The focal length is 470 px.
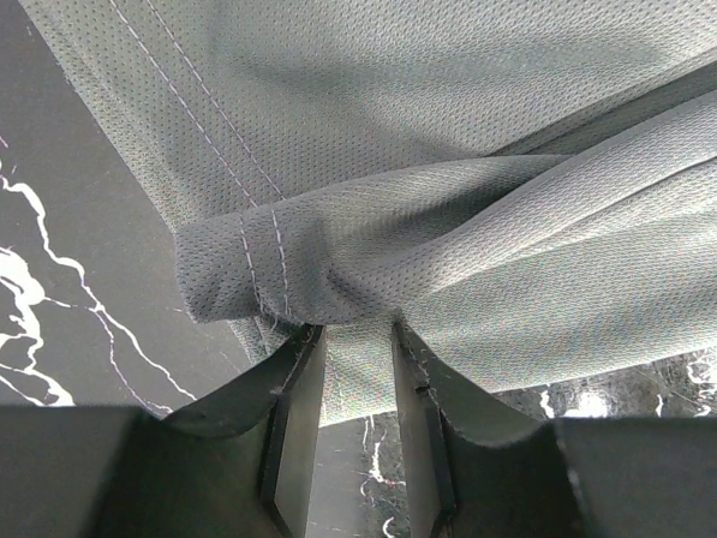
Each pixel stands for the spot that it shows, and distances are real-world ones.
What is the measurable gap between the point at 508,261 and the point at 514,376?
46 mm

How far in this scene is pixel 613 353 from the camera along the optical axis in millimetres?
154

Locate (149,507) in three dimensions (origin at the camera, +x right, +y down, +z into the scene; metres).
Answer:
(-0.017, 0.019, 0.037)

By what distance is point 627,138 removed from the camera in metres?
0.117

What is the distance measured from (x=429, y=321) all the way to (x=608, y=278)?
57 millimetres

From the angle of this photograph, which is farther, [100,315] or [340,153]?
[100,315]

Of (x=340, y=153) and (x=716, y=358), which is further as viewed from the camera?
(x=716, y=358)

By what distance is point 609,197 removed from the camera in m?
0.123

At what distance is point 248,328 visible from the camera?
0.147m

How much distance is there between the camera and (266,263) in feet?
0.424

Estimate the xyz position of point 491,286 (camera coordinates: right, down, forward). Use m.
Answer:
(0.041, 0.005, 0.145)

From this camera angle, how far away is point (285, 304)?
13.6cm

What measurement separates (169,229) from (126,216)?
0.47 inches

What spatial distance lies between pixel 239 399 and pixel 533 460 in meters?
0.060

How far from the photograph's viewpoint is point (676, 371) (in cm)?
16.9

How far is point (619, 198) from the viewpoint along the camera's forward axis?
12.5 cm

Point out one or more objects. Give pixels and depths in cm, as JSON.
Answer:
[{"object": "shirt", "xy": [458, 196], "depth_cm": 12.6}]

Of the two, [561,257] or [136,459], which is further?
[561,257]
